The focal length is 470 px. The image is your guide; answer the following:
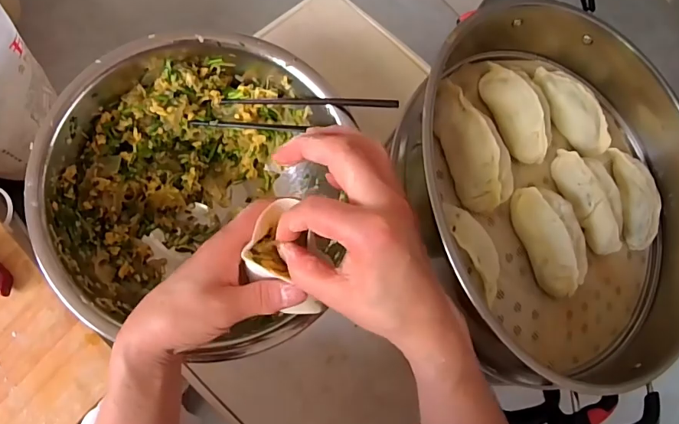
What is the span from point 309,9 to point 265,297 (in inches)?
18.42

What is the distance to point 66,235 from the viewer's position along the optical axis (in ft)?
1.32

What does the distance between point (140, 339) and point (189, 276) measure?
5.5 cm

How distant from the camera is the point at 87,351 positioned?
1.350ft

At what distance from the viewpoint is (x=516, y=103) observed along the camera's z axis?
41.0 centimetres

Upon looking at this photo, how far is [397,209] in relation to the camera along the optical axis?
0.28 metres

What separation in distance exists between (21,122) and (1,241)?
30.7cm

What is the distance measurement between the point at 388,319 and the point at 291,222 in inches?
3.38

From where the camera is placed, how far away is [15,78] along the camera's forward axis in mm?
576

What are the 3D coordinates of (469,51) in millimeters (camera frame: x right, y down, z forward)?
(138, -158, 446)

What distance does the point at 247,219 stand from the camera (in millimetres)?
315

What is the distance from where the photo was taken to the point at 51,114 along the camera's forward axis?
1.281 feet

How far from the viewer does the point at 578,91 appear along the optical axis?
1.397 feet

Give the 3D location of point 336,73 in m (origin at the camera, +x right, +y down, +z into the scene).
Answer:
(0.000, -0.175, 0.584)

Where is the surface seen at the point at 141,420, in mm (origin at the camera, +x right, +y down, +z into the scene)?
(-131, 148, 284)

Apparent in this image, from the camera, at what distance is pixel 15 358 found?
39.0 cm
